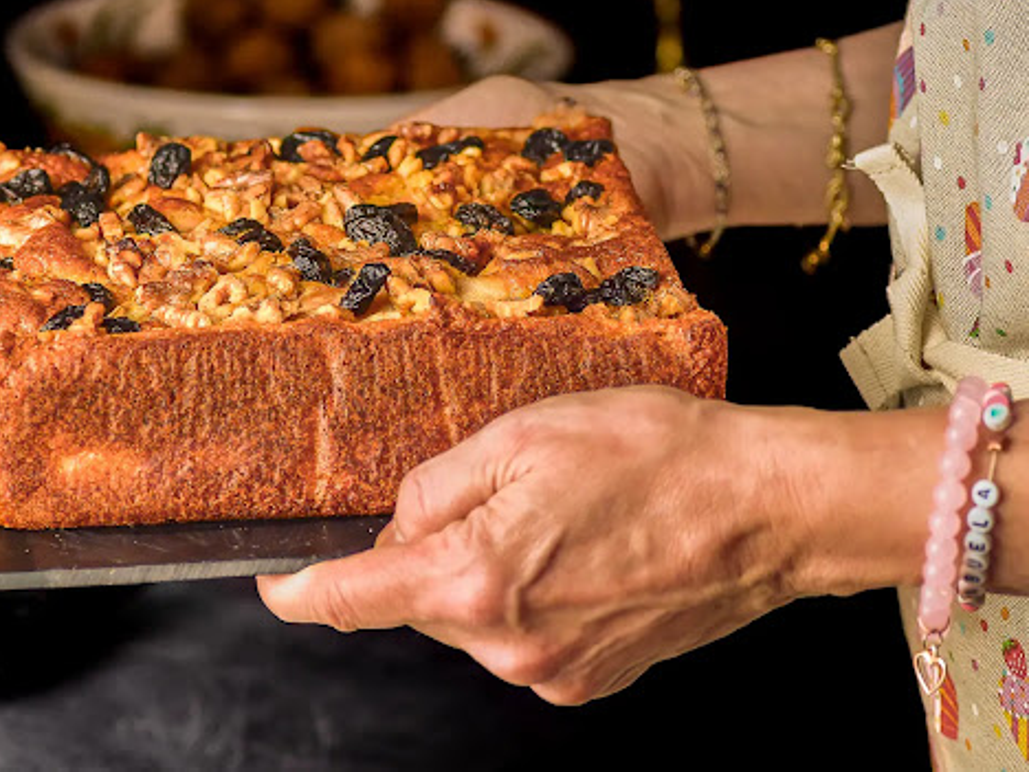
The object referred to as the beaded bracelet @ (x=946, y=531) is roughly ninety-one millimetres long.
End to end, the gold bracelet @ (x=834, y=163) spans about eighty-eight millimetres.
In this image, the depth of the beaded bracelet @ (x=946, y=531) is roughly seven hundred twelve millimetres.
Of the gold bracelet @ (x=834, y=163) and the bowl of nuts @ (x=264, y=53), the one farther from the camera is the bowl of nuts.
